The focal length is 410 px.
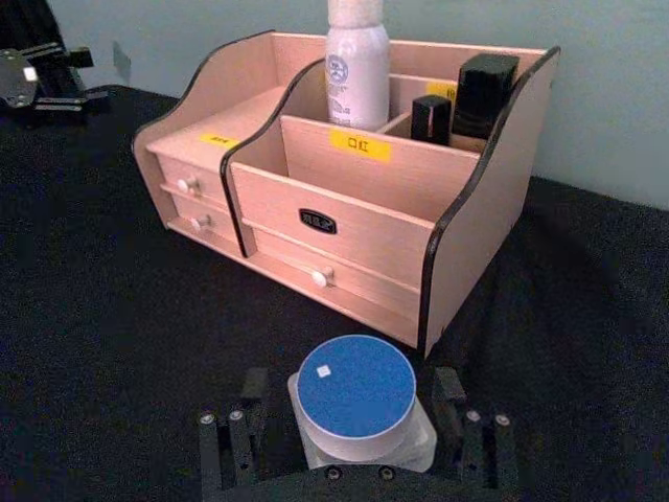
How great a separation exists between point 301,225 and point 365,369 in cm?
12.2

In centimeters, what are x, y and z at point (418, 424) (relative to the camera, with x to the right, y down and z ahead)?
(4.0, 8.0, 19.0)

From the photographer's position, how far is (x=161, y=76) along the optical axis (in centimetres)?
74.2

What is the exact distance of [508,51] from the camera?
29.6 cm

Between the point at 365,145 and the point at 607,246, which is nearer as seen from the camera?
the point at 365,145

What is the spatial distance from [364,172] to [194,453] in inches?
8.14

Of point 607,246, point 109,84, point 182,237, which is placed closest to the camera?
point 607,246

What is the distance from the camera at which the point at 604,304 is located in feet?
0.903

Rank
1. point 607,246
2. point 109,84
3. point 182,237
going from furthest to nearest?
point 109,84, point 182,237, point 607,246

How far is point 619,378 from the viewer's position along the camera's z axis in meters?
0.234

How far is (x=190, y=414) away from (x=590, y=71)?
407 millimetres

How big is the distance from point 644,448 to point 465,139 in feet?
0.628

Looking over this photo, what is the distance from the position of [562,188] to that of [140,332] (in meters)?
0.384

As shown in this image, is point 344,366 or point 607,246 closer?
point 344,366

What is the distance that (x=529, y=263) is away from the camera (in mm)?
313

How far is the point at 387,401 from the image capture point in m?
0.174

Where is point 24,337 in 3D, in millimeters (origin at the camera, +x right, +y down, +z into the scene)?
(-228, 64, 302)

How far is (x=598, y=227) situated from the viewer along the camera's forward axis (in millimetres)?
336

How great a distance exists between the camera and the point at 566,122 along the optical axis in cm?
38.1

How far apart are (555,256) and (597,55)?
175 millimetres

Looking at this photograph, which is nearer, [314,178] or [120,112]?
[314,178]

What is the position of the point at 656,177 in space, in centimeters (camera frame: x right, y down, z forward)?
(28.7, -6.5, 36.1)

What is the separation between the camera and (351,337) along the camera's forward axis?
20.2 cm
